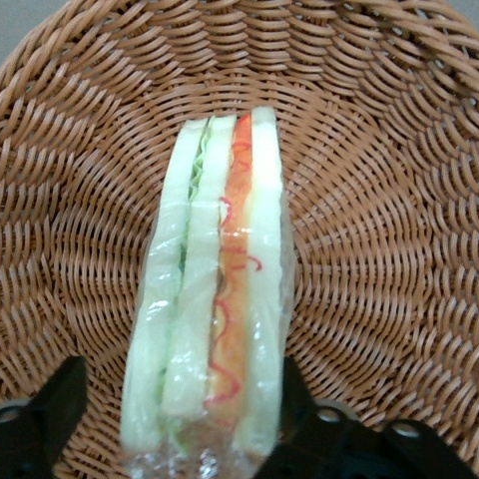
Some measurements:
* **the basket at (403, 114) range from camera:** 18.6 cm
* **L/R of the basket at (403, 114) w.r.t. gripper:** right
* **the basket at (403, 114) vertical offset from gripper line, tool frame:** up: 11.0 cm
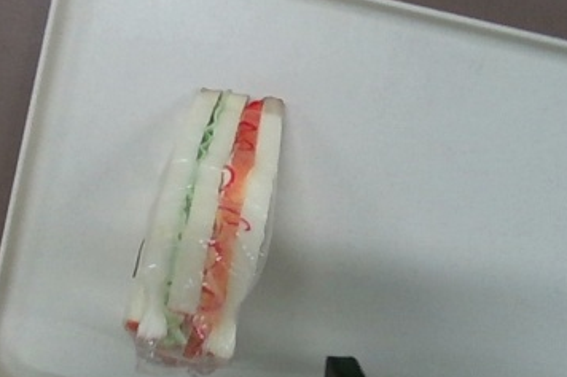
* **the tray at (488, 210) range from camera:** 33.5 cm
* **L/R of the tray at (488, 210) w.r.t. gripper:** right
